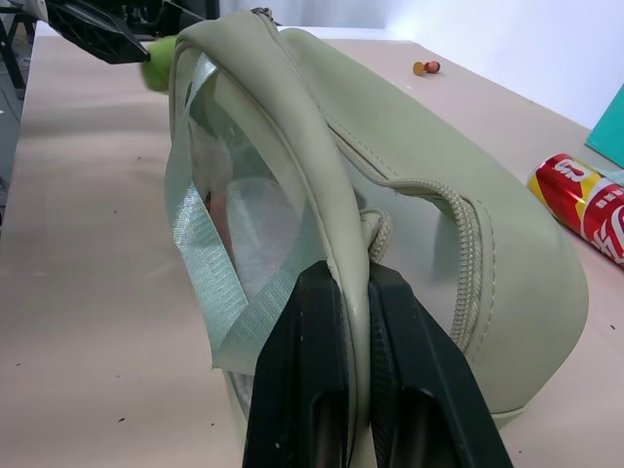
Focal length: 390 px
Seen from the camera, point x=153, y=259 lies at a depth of 281mm.
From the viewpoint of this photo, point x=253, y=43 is 125mm away.
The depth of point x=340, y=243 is 83mm.
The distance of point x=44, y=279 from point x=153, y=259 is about 70mm.
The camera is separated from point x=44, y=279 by 255mm.
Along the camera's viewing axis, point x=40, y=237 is 284mm out.
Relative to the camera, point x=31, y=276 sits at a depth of 255mm.
